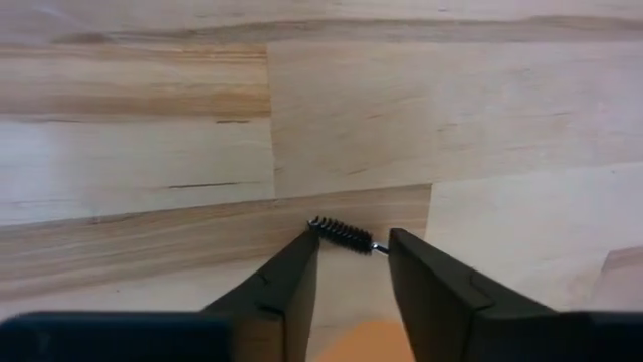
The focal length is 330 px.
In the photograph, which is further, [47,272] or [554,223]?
[554,223]

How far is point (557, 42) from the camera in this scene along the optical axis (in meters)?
0.09

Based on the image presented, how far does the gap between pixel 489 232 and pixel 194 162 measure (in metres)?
0.10

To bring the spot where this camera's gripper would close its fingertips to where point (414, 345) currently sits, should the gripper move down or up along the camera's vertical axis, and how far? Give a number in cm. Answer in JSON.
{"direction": "down", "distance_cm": 2.3}

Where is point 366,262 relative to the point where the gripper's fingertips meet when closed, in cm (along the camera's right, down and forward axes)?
(0.3, 0.7, -0.4)

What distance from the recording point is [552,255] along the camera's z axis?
0.12m

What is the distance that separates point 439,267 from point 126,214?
3.15 inches

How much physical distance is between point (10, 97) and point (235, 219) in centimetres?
5.6

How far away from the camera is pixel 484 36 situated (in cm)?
8.4

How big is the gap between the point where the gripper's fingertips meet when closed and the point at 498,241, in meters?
0.05

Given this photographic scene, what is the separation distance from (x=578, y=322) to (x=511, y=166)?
7.5 cm

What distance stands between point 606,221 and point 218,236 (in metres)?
0.14

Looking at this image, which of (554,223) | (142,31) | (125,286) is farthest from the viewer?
(554,223)

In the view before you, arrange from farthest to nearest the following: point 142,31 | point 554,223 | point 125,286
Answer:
point 554,223 > point 125,286 > point 142,31

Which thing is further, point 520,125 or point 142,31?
point 520,125

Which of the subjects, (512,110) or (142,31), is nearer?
(142,31)

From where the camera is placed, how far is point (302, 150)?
8.7cm

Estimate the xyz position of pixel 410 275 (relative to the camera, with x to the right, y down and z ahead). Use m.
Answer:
(0.023, 0.024, 0.086)

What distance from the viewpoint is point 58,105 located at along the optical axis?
0.236 feet

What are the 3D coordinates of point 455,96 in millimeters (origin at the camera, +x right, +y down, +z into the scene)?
(36, -24, 89)

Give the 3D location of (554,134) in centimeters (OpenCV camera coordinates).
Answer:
(7.2, -1.6, 10.0)

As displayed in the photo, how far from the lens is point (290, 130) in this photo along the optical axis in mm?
84

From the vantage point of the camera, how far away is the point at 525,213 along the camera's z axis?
0.11 m

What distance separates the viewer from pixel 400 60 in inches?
3.25

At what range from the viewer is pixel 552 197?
110 millimetres

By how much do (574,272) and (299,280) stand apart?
0.12 m

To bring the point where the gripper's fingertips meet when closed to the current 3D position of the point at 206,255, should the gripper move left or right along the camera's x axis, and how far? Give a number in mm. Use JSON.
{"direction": "left", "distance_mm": 44}
